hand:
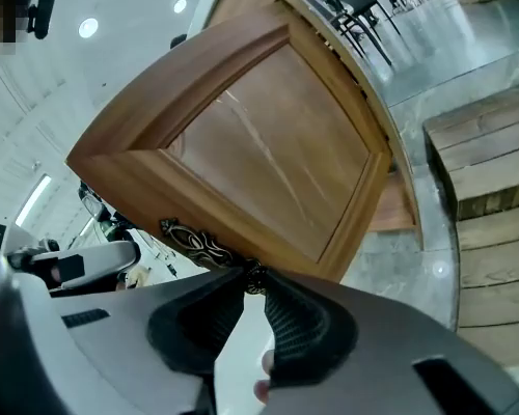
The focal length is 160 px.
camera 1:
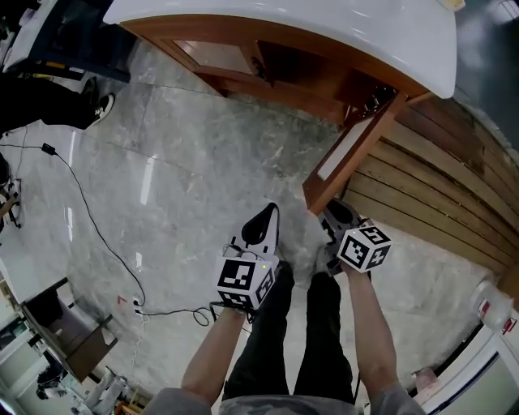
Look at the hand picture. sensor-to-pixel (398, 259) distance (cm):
41.2
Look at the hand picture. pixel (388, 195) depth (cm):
42.7
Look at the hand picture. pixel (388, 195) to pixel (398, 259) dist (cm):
21.8
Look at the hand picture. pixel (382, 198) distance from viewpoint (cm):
44.4
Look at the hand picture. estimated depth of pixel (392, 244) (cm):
45.1
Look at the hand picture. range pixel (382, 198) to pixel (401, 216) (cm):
9.5
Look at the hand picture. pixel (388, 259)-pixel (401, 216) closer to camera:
pixel (401, 216)
